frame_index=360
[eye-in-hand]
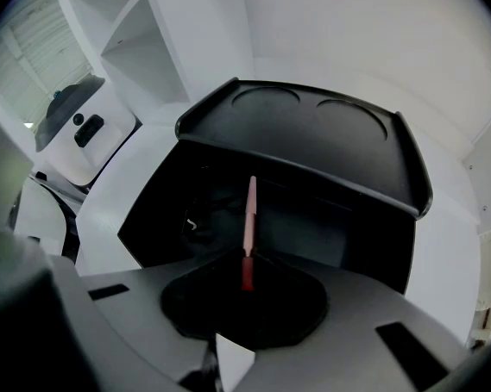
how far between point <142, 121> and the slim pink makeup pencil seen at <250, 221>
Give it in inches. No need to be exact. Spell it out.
eighteen inches
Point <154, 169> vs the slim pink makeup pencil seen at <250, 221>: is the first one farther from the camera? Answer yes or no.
yes
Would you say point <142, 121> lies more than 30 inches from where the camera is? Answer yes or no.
no
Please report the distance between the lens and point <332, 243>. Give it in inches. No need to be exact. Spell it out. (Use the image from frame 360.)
five inches
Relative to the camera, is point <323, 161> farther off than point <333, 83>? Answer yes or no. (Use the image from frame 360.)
no
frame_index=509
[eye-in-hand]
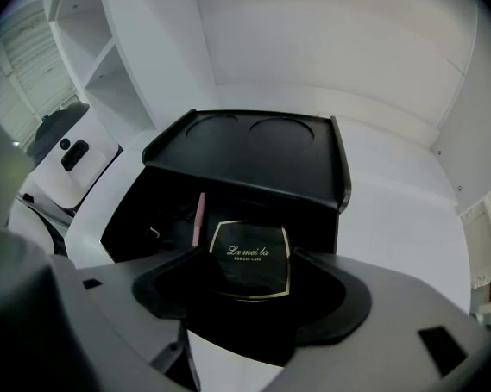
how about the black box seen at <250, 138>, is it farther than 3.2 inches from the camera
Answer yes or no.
yes
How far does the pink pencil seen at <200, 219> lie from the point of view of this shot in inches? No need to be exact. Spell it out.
six inches
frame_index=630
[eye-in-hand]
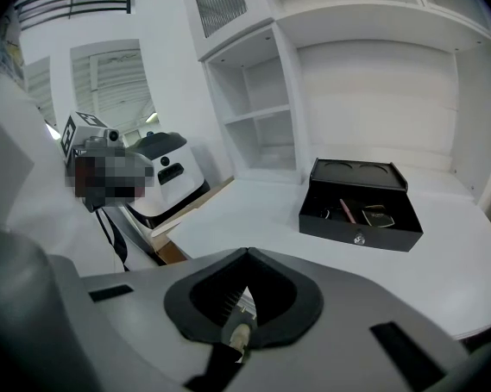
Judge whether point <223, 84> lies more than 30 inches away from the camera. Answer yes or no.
no
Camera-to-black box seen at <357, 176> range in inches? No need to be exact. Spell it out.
eleven inches
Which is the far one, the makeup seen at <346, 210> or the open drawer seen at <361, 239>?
the makeup
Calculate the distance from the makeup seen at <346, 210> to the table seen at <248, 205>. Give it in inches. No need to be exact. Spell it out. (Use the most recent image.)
ten inches
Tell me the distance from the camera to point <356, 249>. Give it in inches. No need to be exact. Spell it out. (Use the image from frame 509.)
five inches
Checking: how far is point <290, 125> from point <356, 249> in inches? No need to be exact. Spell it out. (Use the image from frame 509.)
seven inches
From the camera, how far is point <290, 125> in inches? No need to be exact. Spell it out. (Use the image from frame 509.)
six inches
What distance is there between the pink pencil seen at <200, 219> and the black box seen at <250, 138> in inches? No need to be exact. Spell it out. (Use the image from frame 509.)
five inches
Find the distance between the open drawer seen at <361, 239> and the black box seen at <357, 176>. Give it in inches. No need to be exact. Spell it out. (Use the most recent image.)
seven inches
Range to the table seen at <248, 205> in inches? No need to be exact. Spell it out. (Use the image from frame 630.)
sixteen inches
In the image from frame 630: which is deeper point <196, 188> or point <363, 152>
point <196, 188>
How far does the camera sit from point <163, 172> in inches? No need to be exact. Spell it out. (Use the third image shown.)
twenty-five inches
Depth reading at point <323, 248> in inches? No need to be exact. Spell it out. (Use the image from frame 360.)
five inches
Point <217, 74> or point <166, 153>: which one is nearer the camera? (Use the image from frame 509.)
point <166, 153>
